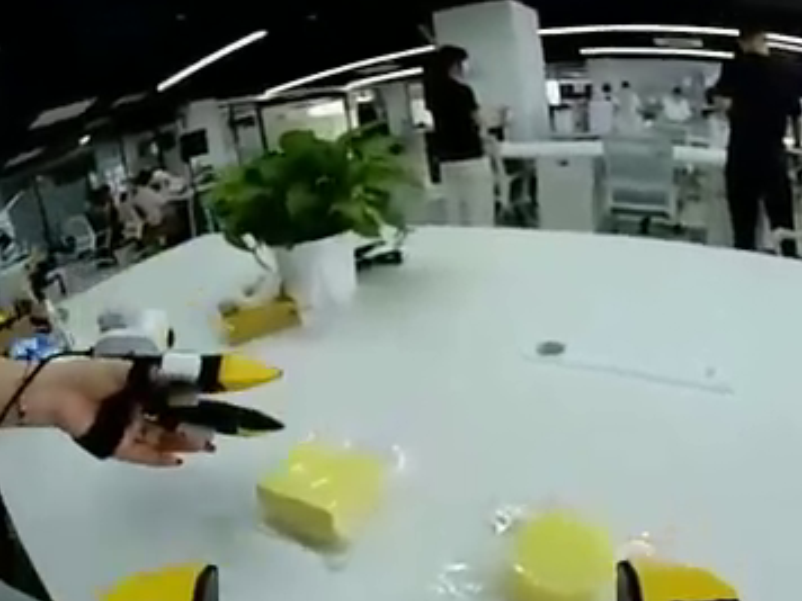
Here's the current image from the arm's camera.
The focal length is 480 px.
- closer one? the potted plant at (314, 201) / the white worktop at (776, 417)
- The white worktop.
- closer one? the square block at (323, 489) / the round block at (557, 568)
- The round block.
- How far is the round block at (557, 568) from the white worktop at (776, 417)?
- 33.4 centimetres.
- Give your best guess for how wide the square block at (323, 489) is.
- 9.2 centimetres.
